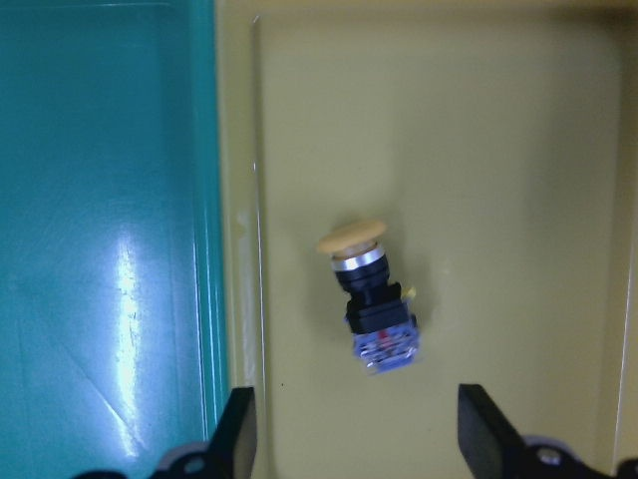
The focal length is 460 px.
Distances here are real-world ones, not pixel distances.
The segment joining the point at (139, 319) and the point at (31, 218) has a length of 83 mm.
The distance from the camera to the point at (244, 377) is 257 mm.
The camera sees the point at (202, 430) at a depth of 274 mm.
The estimated depth of the point at (3, 84) from the camera is 251 mm.
The distance from the camera to the point at (139, 319) is 268 mm.
